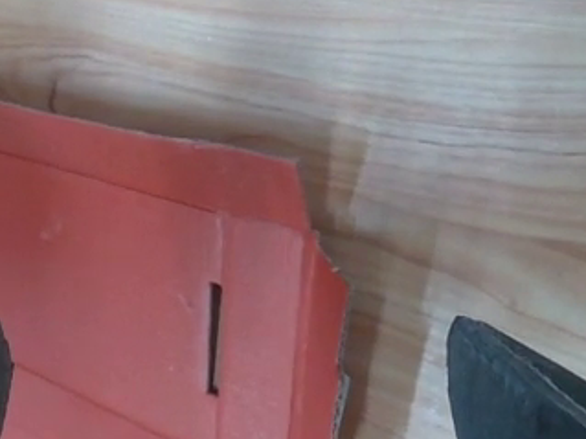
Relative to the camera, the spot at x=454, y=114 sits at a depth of 7.0 inches.
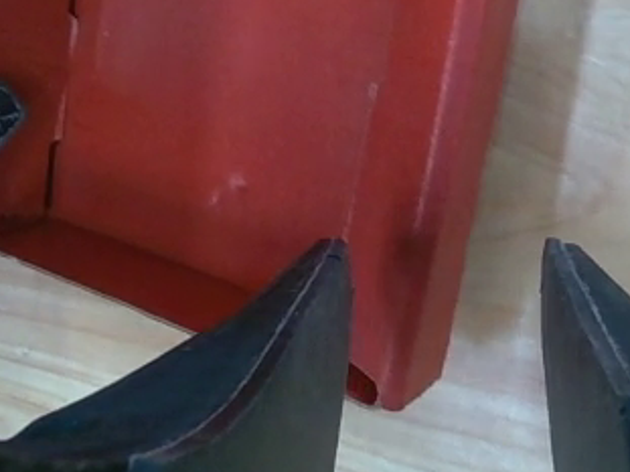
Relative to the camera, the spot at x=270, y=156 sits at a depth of 7.9 inches.
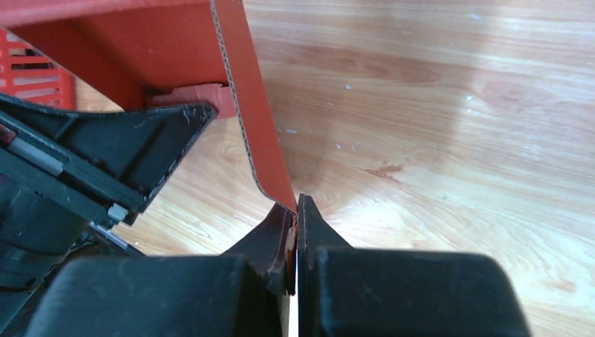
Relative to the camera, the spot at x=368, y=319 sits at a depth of 1.2 inches.
